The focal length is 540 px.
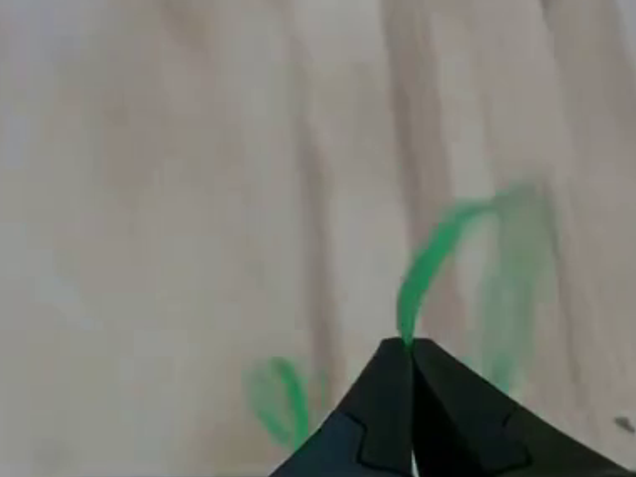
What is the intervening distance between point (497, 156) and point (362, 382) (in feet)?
0.68

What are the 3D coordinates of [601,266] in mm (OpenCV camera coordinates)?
(136, 14, 251)

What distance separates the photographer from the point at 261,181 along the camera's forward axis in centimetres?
24.9

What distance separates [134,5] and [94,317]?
0.495 ft

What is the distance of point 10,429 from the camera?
20.9cm

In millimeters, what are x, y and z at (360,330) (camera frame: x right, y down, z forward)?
(19, 40, 232)

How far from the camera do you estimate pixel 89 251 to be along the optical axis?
232 mm

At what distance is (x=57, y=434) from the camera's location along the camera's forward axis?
0.688ft

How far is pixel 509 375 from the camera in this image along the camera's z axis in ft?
0.76

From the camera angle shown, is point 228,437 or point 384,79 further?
point 384,79

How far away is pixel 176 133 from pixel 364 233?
3.79 inches

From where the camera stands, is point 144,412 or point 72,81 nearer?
point 144,412

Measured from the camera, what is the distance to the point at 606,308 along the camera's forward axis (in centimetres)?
24.5

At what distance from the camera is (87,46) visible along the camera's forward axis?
261 mm

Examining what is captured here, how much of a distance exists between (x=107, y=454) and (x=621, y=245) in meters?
0.25

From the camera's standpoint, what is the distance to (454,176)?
0.26m

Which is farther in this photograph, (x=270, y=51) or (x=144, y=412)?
(x=270, y=51)

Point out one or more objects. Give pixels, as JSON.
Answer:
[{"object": "green rubber band", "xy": [430, 273]}]
